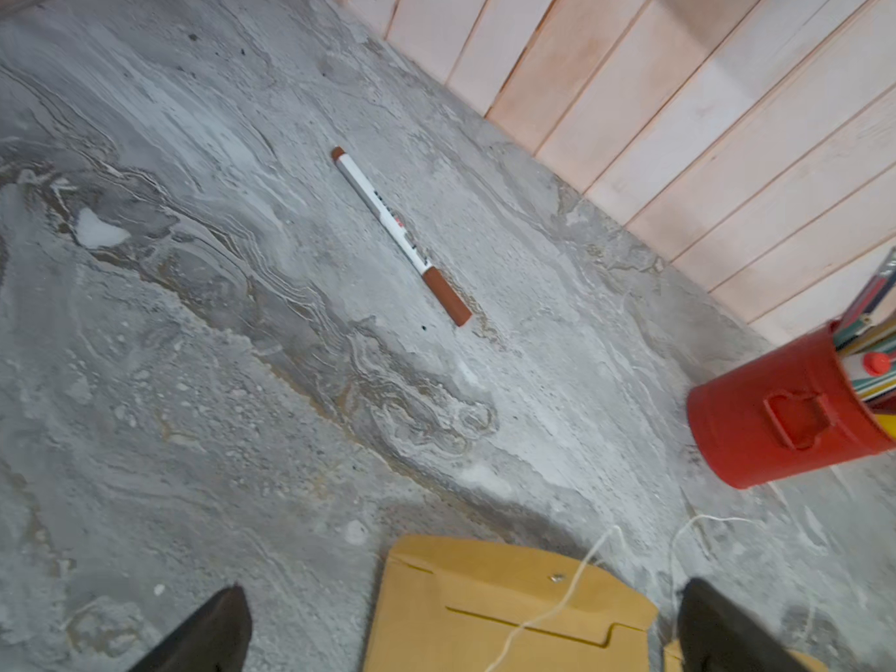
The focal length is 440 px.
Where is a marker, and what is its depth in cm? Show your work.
Position in the image: (388, 217)
Endpoints: (335, 147), (466, 322)
Size in the image = √((466 - 335)² + (322 - 147)²) = 219 px
Actual size ≈ 14.1 cm
Depth = focal length × actual size / size in the image = 440 × 14.1 / 219 = 28.3 cm
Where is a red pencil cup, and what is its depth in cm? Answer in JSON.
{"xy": [780, 418], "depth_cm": 32.0}
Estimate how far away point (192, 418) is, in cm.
19.2
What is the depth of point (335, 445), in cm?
21.8
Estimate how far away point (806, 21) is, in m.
0.356
